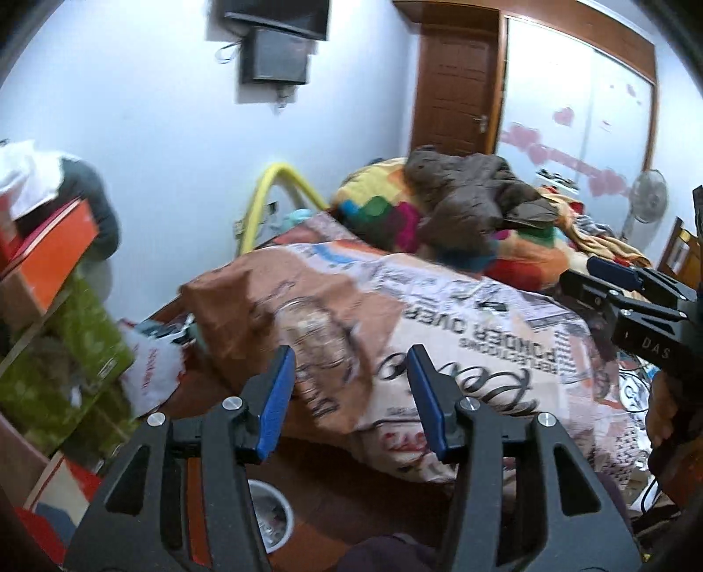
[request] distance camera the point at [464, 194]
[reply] 60.8 centimeters.
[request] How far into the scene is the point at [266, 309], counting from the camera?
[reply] 42.2 centimeters.
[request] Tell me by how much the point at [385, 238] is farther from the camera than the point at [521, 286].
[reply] 20.8 centimeters.
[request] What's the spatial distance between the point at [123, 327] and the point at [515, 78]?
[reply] 282.8 centimeters.
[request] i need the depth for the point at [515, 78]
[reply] 139.0 centimeters.
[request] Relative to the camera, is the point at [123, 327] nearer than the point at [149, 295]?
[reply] Yes.
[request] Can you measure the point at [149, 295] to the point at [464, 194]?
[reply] 120.6 centimeters.
